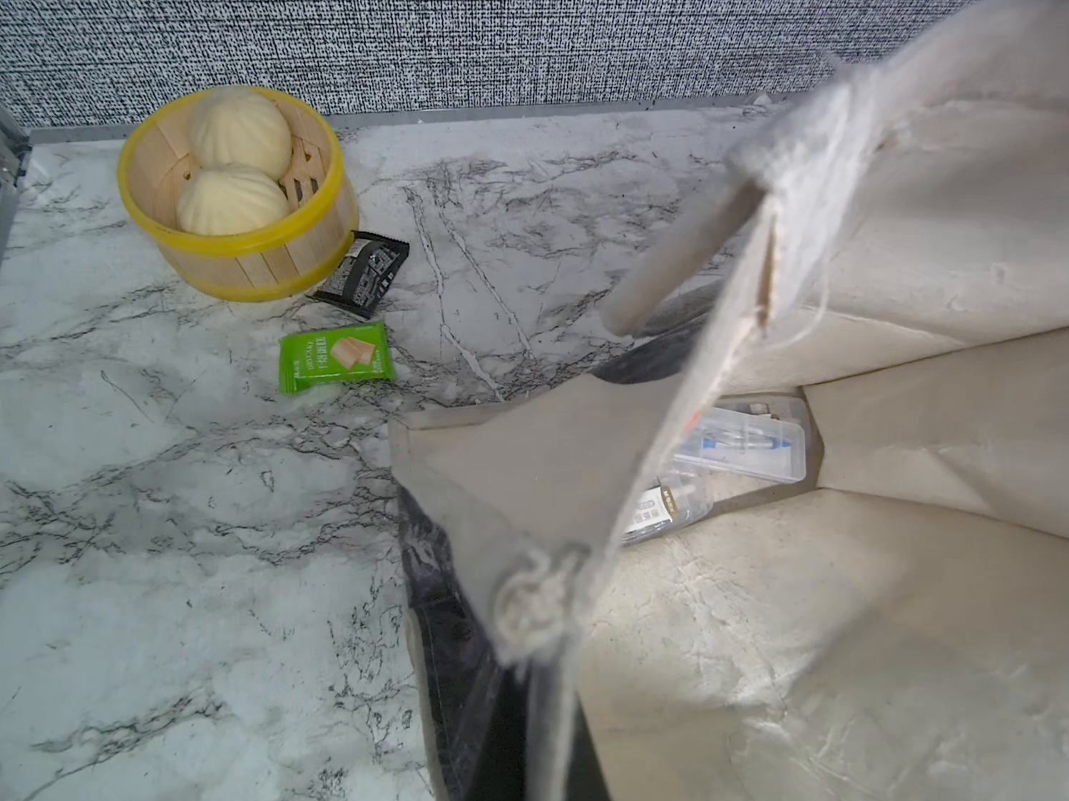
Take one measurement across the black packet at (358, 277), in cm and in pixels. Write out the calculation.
Physical size ~ 7.0 cm
Edges: (340, 308), (383, 236)
Size in pixels = sqrt((383 - 340)**2 + (308 - 236)**2) = 84 px
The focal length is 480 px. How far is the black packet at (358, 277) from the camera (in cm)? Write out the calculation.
Depth = focal length * physical size / size in pixels = 480 * 7.0 / 84 = 40.0 cm
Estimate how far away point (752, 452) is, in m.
0.331
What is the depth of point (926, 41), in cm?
9.2
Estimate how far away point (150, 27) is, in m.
0.420
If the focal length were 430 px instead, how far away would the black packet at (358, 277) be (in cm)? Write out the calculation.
Depth = focal length * physical size / size in pixels = 430 * 7.0 / 84 = 35.8 cm
